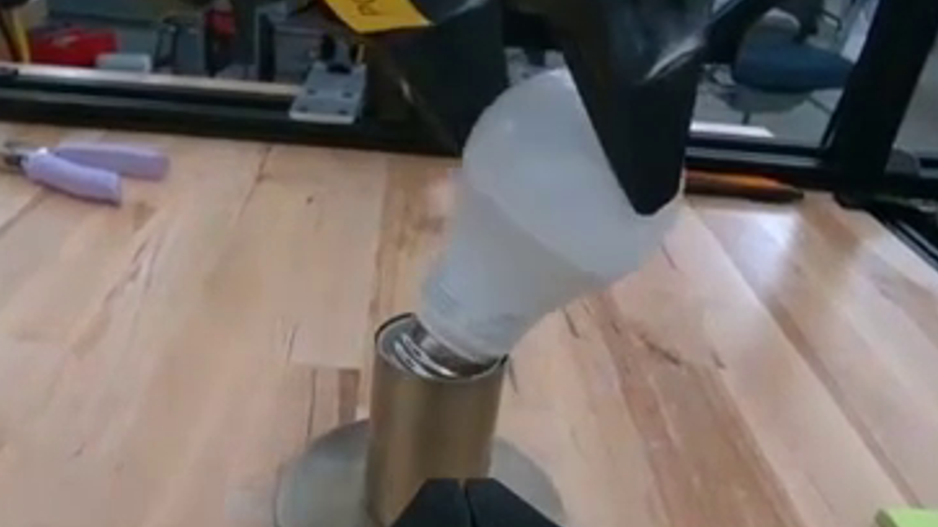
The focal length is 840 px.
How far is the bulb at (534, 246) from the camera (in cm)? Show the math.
Real span ≈ 4.5 cm
Edges: (463, 163), (577, 296)
Span in pixels = √((577 − 463)² + (296 − 163)²) = 175 px
Distance = focal length × real span / span in pixels = 840 × 4.5 / 175 = 21.6 cm
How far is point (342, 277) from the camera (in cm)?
46.0
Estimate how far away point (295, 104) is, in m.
0.67
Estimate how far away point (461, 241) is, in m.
0.23
